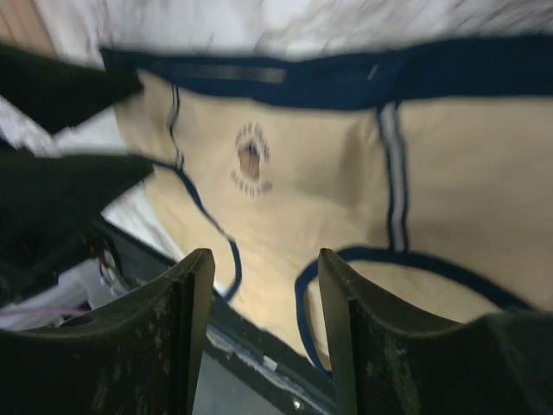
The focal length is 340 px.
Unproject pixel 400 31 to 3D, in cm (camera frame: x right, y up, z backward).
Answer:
(4.1, 6.1, -11.5)

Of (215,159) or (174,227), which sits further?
(174,227)

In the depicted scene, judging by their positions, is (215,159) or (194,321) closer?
(194,321)

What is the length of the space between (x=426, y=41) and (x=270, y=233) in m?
0.140

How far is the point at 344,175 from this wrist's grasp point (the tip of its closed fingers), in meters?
0.052

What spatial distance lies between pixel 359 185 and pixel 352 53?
5.7cm

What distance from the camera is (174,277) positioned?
0.341ft

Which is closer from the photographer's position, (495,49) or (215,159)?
(495,49)

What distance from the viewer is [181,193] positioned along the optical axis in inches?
10.72

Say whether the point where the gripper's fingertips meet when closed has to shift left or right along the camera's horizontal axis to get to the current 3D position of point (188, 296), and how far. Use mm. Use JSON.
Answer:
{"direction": "left", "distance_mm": 22}

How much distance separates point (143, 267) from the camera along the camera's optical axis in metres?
0.440

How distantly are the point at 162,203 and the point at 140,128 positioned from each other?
2.79 inches

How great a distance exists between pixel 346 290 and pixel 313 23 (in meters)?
0.105

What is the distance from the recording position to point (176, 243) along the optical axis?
1.070 feet

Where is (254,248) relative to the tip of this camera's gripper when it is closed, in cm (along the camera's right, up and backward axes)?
(-1.2, -0.8, -9.1)

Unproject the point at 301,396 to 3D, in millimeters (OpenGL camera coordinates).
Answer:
(20, -166, -299)

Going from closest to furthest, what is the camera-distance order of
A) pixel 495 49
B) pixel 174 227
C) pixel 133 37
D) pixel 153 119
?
1. pixel 495 49
2. pixel 133 37
3. pixel 153 119
4. pixel 174 227

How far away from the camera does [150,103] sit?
0.239 meters

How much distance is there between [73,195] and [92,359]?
13.4 centimetres

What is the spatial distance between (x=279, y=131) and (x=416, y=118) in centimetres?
7.0

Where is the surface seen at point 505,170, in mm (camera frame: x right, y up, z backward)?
(77, 13, -114)

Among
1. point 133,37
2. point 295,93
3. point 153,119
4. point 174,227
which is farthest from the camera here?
point 174,227

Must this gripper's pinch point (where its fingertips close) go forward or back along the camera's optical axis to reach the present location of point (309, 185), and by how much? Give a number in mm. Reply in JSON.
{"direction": "forward", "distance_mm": 27}

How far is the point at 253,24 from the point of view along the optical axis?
0.152m

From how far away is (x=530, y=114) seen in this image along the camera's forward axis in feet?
0.335

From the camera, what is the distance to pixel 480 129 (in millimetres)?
113

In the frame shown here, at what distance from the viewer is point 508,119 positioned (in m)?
0.106
